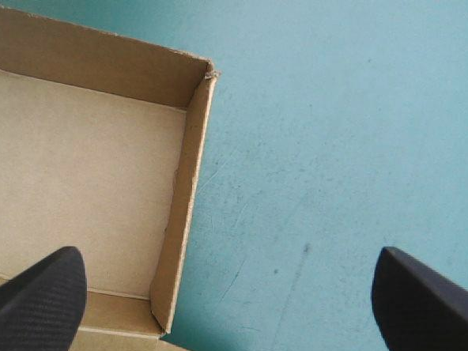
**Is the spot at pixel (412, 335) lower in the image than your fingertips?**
Yes.

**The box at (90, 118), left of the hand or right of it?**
Left, no doubt.

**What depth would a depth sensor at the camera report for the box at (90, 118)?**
Somewhere near 36.2cm.

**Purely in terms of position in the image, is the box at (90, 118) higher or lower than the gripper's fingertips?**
In the image, the box at (90, 118) appears higher than the gripper's fingertips.

